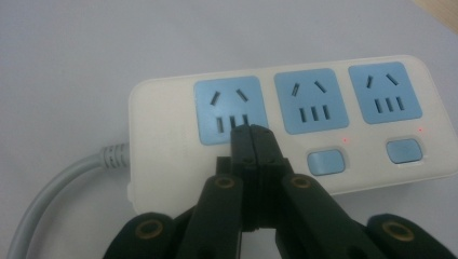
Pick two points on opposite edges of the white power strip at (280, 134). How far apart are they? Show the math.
True size ~ 16.3 cm
Opposite edges: (131, 151), (447, 116)
Apparent size = sqrt((447 - 131)**2 + (151 - 116)**2) = 318 px
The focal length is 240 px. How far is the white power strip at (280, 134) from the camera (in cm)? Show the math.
Distance = focal length * true size / apparent size = 240 * 16.3 / 318 = 12.3 cm
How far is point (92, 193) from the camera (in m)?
0.130
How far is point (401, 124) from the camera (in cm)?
12.1
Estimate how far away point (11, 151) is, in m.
0.135
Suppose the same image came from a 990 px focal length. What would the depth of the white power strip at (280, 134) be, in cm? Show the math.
Distance = focal length * true size / apparent size = 990 * 16.3 / 318 = 50.7 cm
